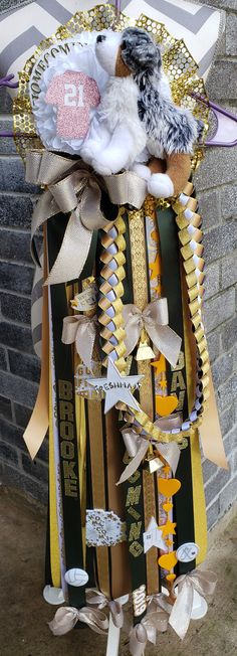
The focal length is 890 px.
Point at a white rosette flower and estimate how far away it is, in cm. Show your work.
Pixel: (59, 67)
Edge pixels: (47, 149), (85, 32)
Span in pixels = √((85 - 47)² + (149 - 32)²) = 123 px
Actual span ≈ 17.6 cm
Depth = focal length × actual span / span in pixels = 890 × 17.6 / 123 = 127.3 cm
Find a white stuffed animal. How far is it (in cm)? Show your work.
Pixel: (139, 116)
Edge pixels: (119, 33), (159, 196)
Span in pixels = √((159 - 119)² + (196 - 33)²) = 168 px
Actual span ≈ 23.7 cm
Depth = focal length × actual span / span in pixels = 890 × 23.7 / 168 = 125.6 cm
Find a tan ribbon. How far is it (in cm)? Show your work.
Pixel: (65, 200)
Edge pixels: (57, 155), (78, 276)
Span in pixels = √((78 - 57)² + (276 - 155)²) = 123 px
Actual span ≈ 18.1 cm
Depth = focal length × actual span / span in pixels = 890 × 18.1 / 123 = 131.0 cm
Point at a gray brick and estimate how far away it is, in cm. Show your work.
Pixel: (210, 208)
Edge pixels: (209, 191), (210, 226)
Span in pixels = √((210 - 209)² + (226 - 191)²) = 35 px
Actual span ≈ 7.1 cm
Depth = focal length × actual span / span in pixels = 890 × 7.1 / 35 = 180.5 cm
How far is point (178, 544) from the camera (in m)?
1.586
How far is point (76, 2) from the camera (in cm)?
139.6
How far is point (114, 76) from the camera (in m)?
1.242
